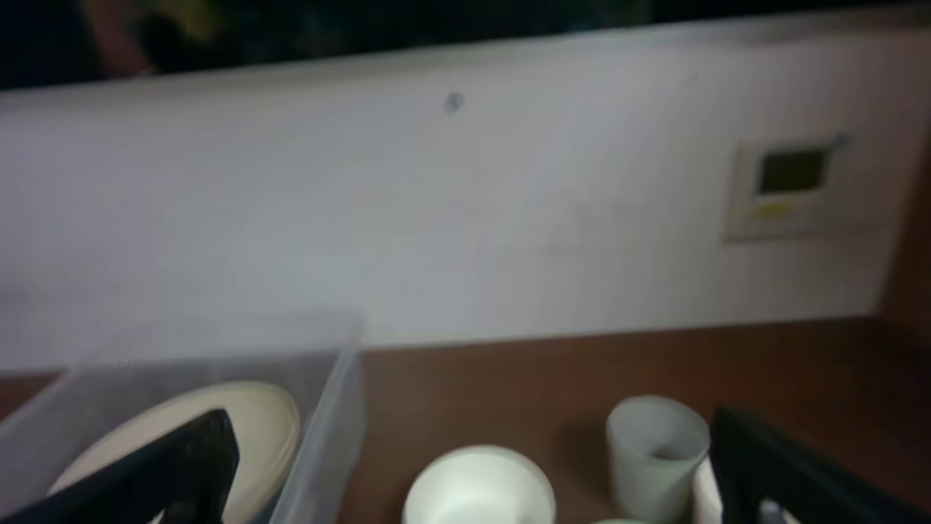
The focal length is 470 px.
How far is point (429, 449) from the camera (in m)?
0.499
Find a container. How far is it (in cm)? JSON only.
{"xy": [182, 355], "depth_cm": 52.5}
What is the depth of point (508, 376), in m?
0.601
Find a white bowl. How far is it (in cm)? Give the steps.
Pixel: (480, 486)
Edge pixels: (413, 484), (549, 484)
Size in pixels = 549 − 413 = 136 px
Real size ≈ 11.3 cm
Depth = focal length × real size / size in pixels = 470 × 11.3 / 136 = 39.1 cm
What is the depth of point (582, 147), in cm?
57.4
